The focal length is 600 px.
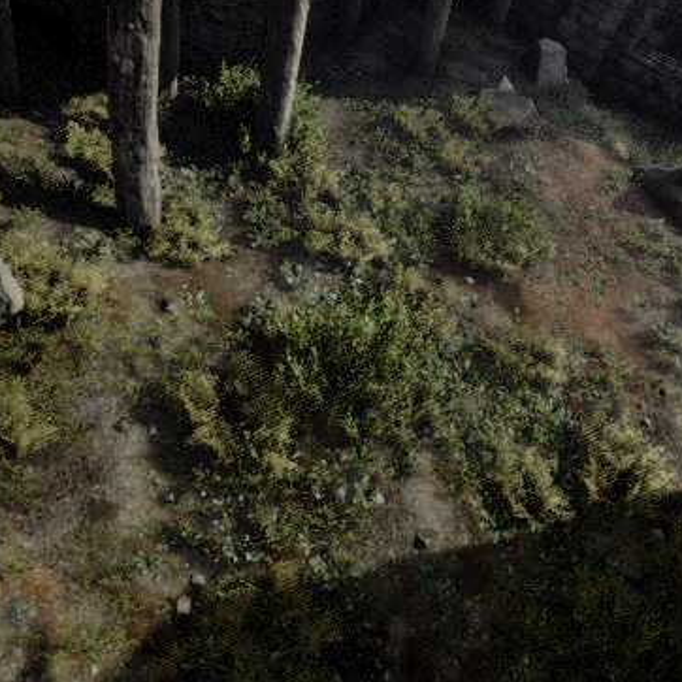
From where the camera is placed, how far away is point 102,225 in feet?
22.1

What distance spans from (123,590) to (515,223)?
6.07 metres

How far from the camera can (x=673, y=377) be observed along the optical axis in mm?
6681

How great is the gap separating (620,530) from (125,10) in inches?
252

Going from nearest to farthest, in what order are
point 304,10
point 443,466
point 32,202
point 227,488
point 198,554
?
point 198,554
point 227,488
point 443,466
point 32,202
point 304,10

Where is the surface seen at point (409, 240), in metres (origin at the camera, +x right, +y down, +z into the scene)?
(0.93, -1.34, 7.84)

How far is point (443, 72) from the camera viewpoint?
1148 centimetres

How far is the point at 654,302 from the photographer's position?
7.63 m

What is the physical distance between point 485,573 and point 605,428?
205 cm

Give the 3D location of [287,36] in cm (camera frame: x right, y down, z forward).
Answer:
(-62, -367, 723)

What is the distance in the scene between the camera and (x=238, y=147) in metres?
8.09

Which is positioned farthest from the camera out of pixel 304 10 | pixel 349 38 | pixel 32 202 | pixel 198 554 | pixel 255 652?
pixel 349 38

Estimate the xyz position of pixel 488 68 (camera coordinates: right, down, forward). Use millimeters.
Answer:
(3145, -5759, 12280)

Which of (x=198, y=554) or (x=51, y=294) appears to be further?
(x=51, y=294)

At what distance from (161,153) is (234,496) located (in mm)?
4639

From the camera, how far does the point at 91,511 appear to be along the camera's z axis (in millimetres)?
4572

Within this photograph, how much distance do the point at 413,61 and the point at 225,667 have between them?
1070cm

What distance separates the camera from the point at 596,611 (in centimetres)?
471

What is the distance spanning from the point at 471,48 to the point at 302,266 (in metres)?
8.39

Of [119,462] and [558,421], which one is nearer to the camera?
[119,462]

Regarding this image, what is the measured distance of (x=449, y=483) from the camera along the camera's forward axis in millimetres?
5384

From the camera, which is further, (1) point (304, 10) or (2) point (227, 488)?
(1) point (304, 10)

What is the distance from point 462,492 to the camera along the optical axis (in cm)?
535
